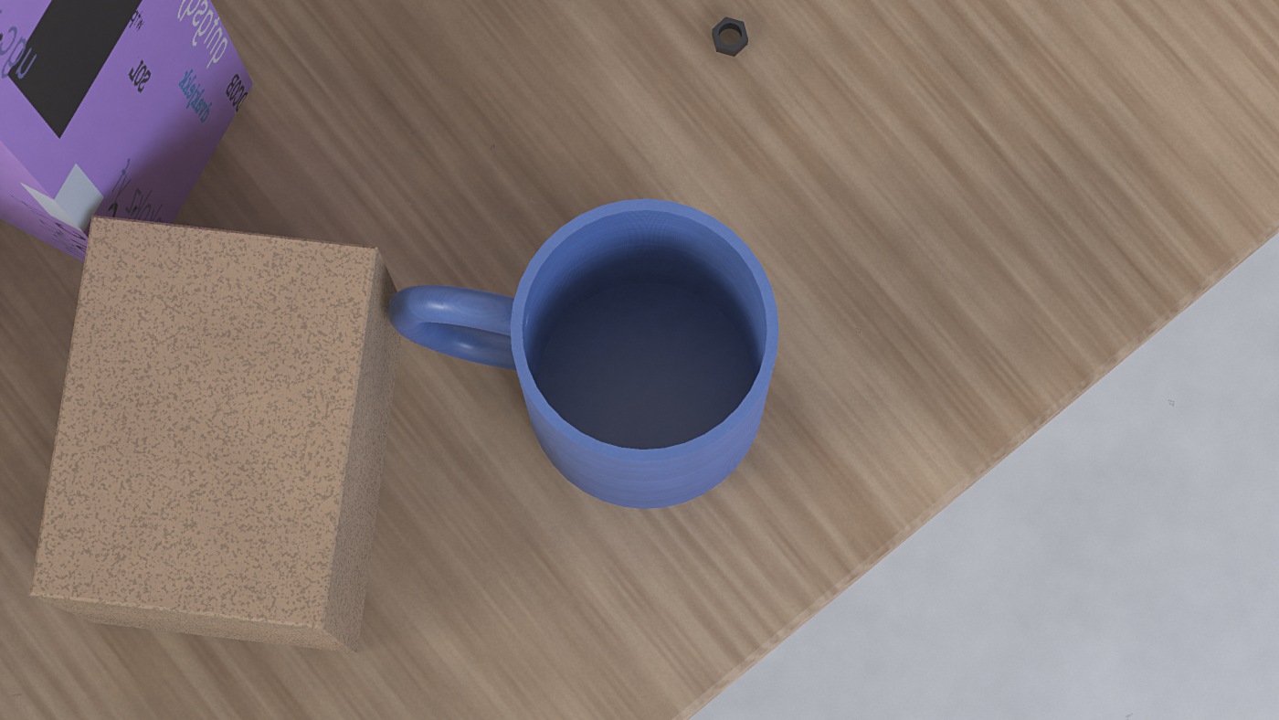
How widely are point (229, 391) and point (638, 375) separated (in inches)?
5.04

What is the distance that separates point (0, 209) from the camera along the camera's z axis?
707 millimetres

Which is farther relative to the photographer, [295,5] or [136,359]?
[295,5]

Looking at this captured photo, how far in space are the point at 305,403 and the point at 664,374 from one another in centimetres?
11.9

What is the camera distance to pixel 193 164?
2.362 ft

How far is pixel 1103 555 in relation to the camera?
1.388m

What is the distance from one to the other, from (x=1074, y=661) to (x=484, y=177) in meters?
0.739

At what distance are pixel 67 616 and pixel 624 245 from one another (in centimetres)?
19.2

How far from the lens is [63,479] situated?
639 millimetres

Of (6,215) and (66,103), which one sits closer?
(66,103)

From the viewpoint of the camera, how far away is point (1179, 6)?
2.431 ft

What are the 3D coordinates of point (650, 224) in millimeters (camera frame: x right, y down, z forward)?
(3, -36, 655)

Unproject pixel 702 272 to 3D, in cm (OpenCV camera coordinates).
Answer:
(1.7, -2.4, 69.1)

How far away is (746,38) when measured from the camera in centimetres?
73.4

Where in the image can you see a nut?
[731,25]

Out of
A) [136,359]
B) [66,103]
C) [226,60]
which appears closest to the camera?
[66,103]

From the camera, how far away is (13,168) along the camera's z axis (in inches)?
24.07

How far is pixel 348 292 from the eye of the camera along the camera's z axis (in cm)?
64.8
